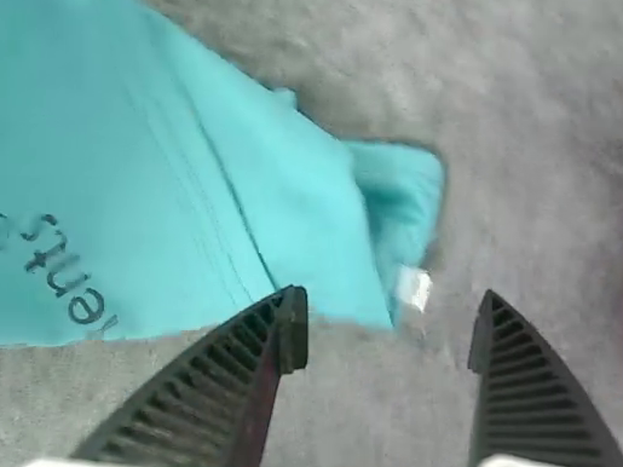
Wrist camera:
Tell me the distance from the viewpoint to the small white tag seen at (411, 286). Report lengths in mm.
Estimated at 251 millimeters.
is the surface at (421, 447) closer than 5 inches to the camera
no
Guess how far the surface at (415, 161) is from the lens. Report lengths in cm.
23.5 centimeters or so.
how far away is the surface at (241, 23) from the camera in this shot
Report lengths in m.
It's about 0.229 meters away.
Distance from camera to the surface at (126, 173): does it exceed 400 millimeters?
no
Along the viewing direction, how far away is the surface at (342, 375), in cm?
I'd estimate 25.9 centimeters.
